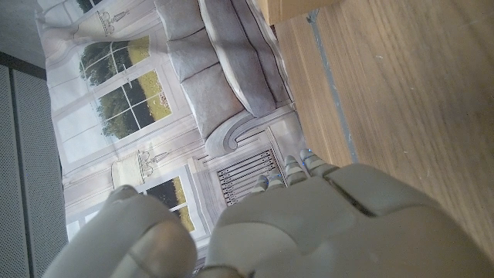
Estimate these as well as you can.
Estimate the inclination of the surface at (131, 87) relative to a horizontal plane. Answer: about 89 deg
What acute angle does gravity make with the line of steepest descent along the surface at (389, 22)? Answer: about 90 deg
